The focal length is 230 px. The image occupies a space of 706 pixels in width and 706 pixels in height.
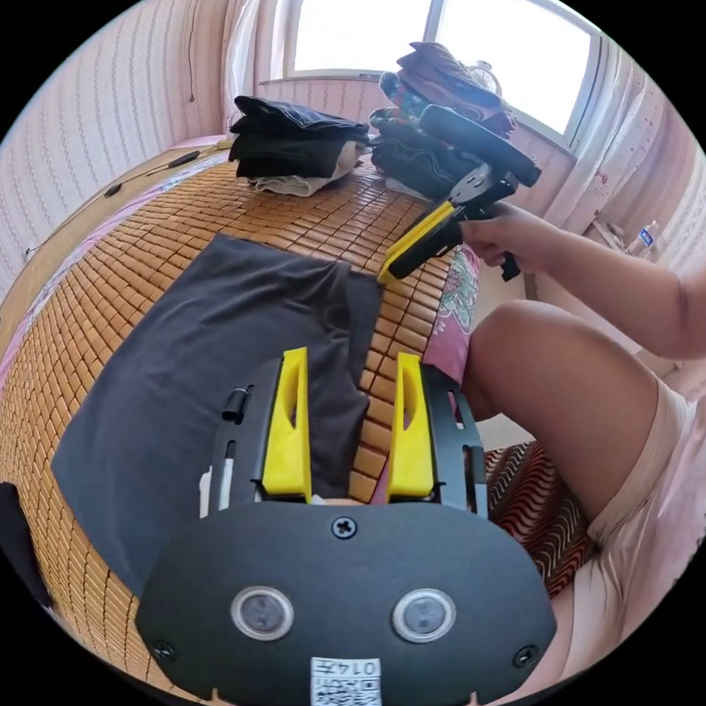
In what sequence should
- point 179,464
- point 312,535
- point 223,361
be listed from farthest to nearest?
point 223,361 > point 179,464 > point 312,535

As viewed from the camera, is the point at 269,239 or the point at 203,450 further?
the point at 269,239

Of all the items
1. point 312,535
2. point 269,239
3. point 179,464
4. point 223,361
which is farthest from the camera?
point 269,239

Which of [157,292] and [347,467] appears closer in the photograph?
[347,467]

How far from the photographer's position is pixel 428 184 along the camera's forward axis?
511 mm

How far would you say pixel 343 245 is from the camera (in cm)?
42.2

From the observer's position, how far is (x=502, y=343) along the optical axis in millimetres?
335

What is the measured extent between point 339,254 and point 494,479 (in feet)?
2.124

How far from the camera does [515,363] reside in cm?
31.0

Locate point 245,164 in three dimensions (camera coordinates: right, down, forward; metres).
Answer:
(-0.288, -0.499, 0.437)

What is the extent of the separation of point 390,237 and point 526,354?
0.349 metres

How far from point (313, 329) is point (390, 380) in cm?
13.0

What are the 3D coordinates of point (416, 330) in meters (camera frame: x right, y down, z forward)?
(0.099, -0.034, 0.345)

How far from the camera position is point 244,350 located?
0.295m

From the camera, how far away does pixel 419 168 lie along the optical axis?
477mm

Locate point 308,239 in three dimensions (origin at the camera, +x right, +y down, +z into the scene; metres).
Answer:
(-0.091, -0.233, 0.429)

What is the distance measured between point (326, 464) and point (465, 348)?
0.306m

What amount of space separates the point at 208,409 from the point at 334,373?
171mm

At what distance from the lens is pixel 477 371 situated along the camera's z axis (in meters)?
0.381

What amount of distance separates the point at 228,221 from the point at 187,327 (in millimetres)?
325

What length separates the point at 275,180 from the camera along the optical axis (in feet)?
1.640

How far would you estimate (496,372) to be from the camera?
13.58 inches
